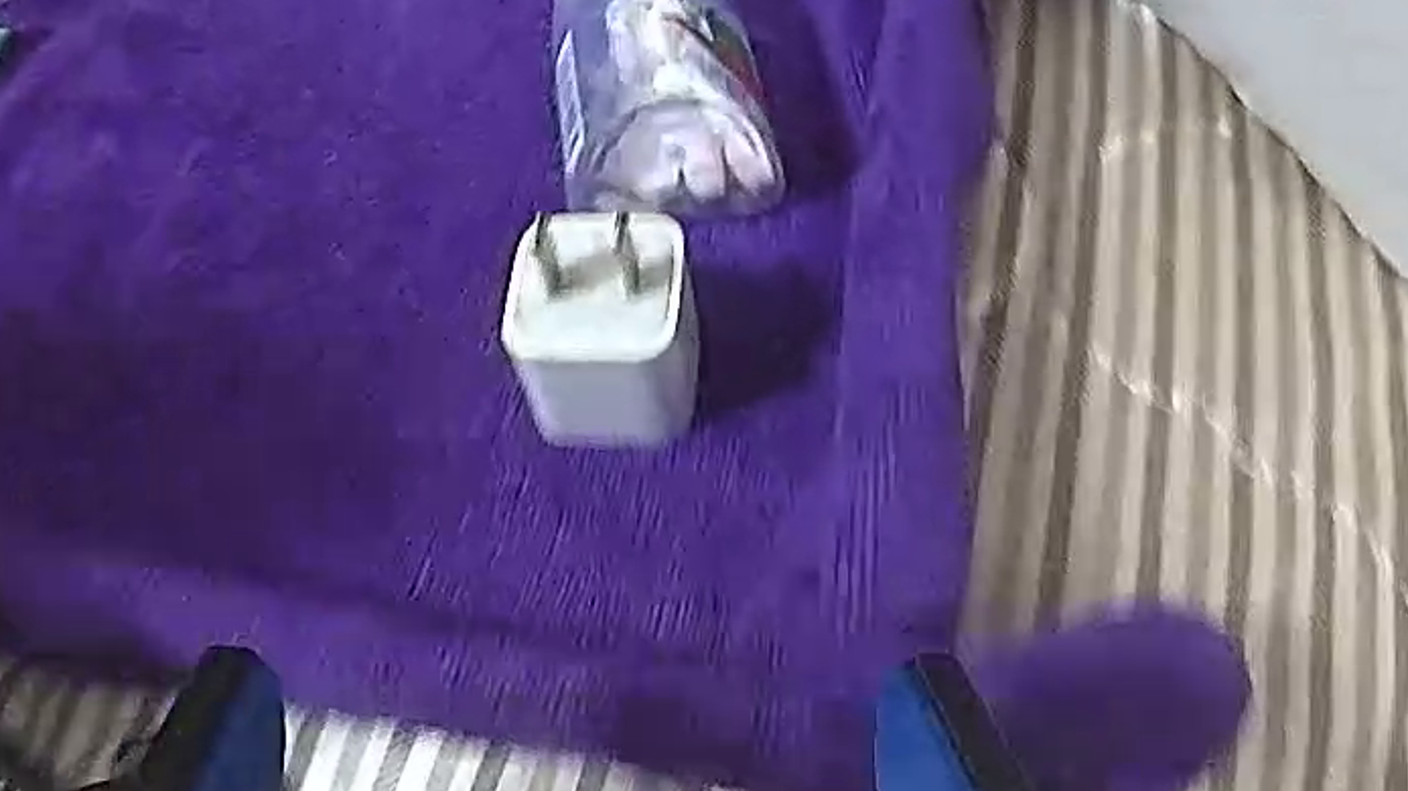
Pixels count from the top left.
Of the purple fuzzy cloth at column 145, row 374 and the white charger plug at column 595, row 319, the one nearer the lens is the white charger plug.
